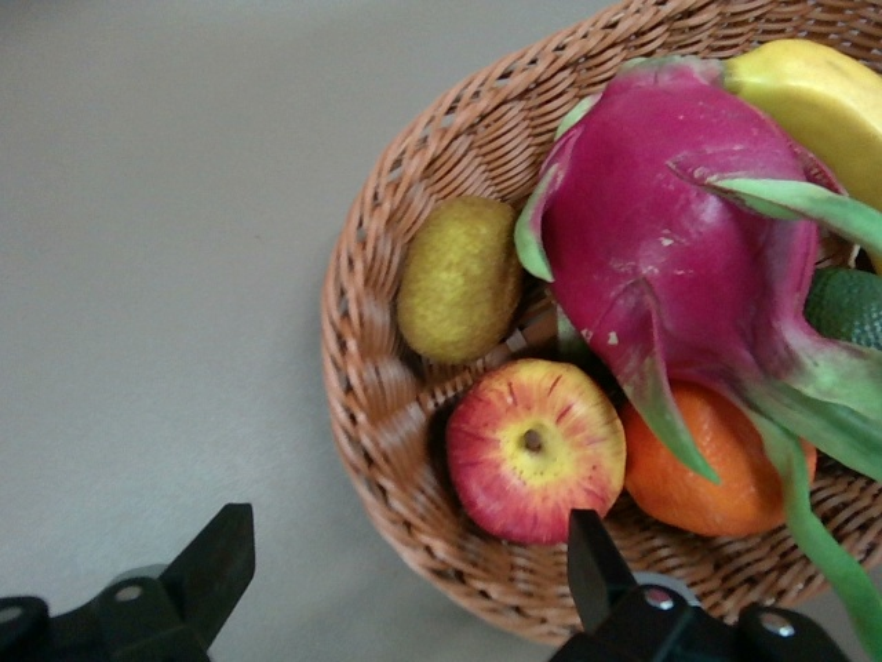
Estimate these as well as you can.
Question: Using a camera-centered coordinate system with x right, y down, z forward, where is the banana, in millimeters?
Answer: (156, -104, 223)

Question: How far is the apple from the fingertips along the camera's axes (x right, y down, z forward)? Express x, y, z in millimeters as the signed offset from the fingertips to it.
Answer: (43, -26, 32)

